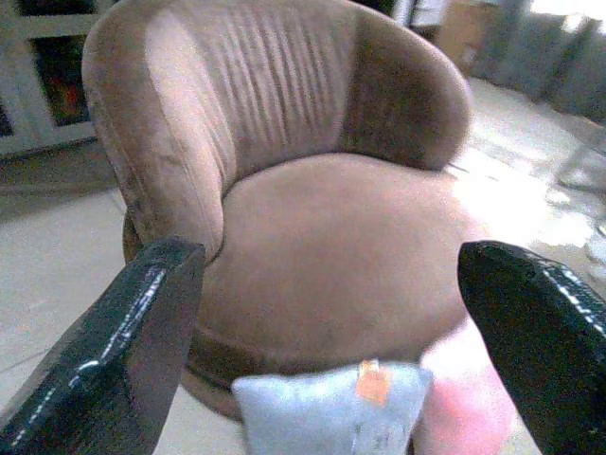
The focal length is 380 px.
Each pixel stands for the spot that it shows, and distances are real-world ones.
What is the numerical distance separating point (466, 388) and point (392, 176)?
481 mm

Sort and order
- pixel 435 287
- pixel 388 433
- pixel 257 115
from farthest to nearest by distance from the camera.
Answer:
pixel 257 115 → pixel 435 287 → pixel 388 433

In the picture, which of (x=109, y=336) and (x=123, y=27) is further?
(x=123, y=27)

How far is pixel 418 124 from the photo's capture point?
0.916 m

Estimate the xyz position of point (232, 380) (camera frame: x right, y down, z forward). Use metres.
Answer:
(-0.101, 0.228, 0.565)

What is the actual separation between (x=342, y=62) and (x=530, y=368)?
919 mm

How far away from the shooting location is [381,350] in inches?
22.01

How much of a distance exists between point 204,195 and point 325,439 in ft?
1.215

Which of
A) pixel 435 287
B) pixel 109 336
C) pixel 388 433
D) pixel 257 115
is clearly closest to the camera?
pixel 109 336

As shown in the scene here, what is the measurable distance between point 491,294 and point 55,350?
3.43 inches

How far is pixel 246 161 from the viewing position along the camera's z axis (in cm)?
82.2

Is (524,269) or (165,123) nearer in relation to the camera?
(524,269)

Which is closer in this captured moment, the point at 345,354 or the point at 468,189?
the point at 345,354

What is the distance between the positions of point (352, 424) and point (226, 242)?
0.332 meters

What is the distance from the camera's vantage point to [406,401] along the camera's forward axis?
0.504m

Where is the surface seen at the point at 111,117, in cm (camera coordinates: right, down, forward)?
(-25.0, -14.2, 50.4)

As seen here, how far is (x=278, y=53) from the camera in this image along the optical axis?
0.821 meters

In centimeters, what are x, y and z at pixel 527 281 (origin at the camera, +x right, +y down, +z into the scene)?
(4.5, 1.1, 7.6)

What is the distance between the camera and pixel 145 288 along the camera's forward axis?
0.070 m

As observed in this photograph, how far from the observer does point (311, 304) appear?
1.898ft

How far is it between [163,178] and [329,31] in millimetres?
586

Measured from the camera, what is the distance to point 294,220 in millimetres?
701

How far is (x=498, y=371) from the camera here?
8.6 centimetres
